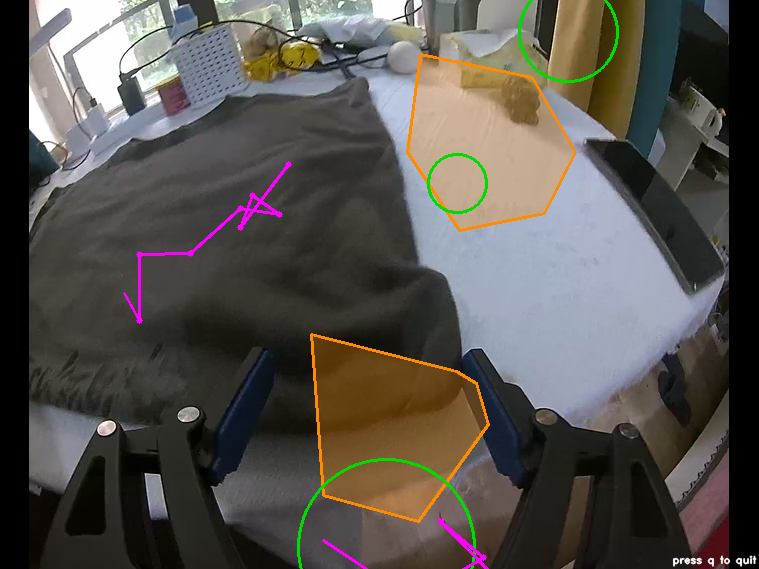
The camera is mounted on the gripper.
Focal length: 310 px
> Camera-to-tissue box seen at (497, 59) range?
That's 24.5 cm.
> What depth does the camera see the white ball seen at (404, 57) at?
The depth is 29.2 cm.
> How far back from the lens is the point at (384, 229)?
Somewhere near 16.3 cm.
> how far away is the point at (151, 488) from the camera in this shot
The point at (151, 488) sits about 9.9 cm away.
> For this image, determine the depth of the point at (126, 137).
It's about 34.4 cm away.
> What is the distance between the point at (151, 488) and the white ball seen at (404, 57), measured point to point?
Around 44.4 cm.
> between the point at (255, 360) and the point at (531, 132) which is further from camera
My answer is the point at (531, 132).
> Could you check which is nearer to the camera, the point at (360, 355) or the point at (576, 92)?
The point at (360, 355).
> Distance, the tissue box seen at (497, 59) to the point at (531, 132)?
Estimated: 10.4 cm.
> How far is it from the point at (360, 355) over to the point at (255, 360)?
approx 4.4 cm
